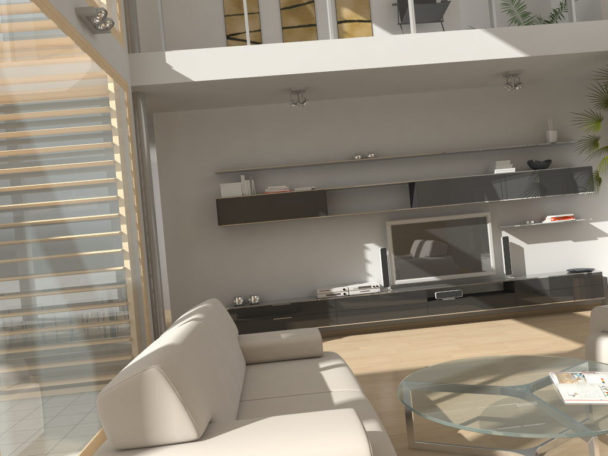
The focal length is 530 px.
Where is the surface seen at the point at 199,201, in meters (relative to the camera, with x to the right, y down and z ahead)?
(-1.19, -0.30, 5.98)

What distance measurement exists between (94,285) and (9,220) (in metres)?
1.10

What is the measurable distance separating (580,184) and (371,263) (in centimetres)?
251

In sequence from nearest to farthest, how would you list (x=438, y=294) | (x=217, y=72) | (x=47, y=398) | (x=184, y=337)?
(x=184, y=337)
(x=47, y=398)
(x=217, y=72)
(x=438, y=294)

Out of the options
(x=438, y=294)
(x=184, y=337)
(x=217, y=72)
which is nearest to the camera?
(x=184, y=337)

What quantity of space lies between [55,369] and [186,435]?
1363 millimetres

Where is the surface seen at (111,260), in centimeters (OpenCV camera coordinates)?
(-139, 24, 381)

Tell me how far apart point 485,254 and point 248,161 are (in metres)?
2.94

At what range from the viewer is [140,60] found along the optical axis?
16.0 feet

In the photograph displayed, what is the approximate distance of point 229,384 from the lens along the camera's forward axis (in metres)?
2.39

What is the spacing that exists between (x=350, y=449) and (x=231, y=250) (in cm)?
450

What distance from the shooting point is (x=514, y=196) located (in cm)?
589

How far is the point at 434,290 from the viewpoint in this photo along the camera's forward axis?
6.13 metres

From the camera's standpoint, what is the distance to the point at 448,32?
5045mm

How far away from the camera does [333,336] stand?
592 centimetres

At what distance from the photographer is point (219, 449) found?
5.43 feet

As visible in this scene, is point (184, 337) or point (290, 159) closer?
point (184, 337)

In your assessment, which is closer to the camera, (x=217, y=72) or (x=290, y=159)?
(x=217, y=72)

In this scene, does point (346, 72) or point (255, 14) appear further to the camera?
point (255, 14)

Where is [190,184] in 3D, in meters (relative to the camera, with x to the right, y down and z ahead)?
(-1.29, -0.50, 5.98)

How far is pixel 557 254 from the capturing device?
6221 mm

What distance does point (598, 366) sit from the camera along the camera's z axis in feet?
9.13

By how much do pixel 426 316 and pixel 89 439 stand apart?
379 centimetres
